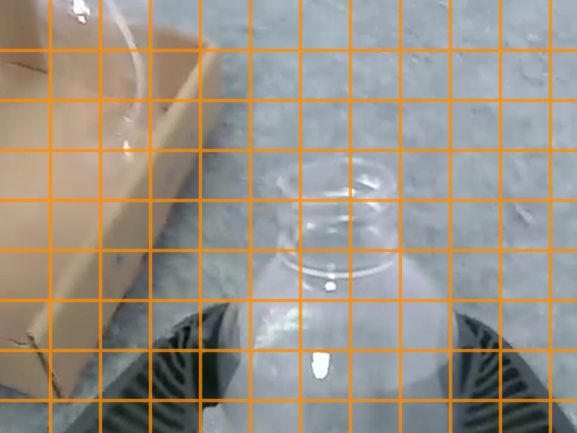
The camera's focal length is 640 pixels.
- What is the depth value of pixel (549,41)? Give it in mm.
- ~412 mm.
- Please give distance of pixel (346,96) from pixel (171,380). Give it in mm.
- ~289 mm.
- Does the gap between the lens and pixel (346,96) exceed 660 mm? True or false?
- False.
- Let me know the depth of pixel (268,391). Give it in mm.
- ~114 mm.
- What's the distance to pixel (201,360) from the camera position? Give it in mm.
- ~118 mm.
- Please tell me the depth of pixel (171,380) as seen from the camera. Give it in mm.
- ~108 mm.
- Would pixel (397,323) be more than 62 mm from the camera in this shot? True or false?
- True.
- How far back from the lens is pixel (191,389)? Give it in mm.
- ~107 mm.
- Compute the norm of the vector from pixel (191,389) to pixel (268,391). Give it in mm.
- ~14 mm.
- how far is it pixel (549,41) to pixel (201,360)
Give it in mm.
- ~377 mm.
